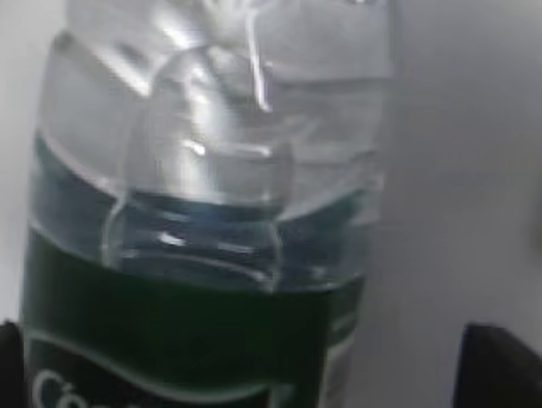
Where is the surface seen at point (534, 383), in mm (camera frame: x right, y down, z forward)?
(30, 21, 102)

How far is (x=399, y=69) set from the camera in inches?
6.56

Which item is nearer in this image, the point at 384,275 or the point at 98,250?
the point at 98,250

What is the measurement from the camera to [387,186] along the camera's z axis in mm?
173

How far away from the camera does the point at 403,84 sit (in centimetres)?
16.7

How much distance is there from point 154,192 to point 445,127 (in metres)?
0.07

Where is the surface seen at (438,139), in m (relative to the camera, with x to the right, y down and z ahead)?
(0.034, -0.013, 0.170)

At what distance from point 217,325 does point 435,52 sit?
7.6cm

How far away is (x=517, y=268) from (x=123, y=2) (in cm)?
10.0

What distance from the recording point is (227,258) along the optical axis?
0.12 meters

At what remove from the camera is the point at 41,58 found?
16.6 centimetres

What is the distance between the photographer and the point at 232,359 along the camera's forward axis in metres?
0.12

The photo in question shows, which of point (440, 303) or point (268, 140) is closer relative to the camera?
point (268, 140)

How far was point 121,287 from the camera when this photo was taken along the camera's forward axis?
120 mm

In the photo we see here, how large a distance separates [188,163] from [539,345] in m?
0.10

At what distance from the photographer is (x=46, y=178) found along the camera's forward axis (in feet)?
0.41

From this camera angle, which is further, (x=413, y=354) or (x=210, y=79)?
(x=413, y=354)

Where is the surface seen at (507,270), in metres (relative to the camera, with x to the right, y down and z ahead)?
(0.048, 0.014, 0.178)

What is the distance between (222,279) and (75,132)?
0.03 meters

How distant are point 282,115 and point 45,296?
45 mm

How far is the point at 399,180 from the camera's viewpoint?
17.2 cm
